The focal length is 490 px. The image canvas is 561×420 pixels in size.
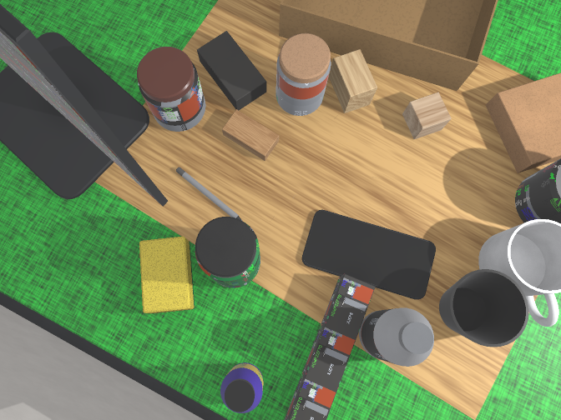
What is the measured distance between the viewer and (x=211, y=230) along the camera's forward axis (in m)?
0.522

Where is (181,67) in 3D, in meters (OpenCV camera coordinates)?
(-0.120, -0.172, 0.589)

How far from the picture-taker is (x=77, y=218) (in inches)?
25.63

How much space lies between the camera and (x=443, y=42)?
2.358ft

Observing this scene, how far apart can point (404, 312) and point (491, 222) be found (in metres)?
0.219

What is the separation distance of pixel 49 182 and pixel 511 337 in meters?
0.599

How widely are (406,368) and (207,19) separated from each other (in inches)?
21.79

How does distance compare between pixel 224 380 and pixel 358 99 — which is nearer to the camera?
pixel 224 380

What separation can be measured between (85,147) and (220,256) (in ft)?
0.938

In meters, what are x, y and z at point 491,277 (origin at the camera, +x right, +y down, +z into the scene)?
(0.242, 0.078, 0.589)

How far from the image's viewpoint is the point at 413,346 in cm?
48.4

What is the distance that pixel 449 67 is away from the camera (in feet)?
2.160

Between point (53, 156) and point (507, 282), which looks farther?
point (53, 156)

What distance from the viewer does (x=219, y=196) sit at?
663 mm

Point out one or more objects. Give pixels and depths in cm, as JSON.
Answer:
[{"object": "mug", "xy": [537, 262], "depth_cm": 65.0}, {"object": "cup", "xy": [486, 308], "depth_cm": 63.5}, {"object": "block", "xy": [250, 135], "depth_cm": 65.9}]

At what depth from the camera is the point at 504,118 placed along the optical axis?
66.8 cm

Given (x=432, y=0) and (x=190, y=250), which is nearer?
(x=190, y=250)

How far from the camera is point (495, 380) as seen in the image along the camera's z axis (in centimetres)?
62.0
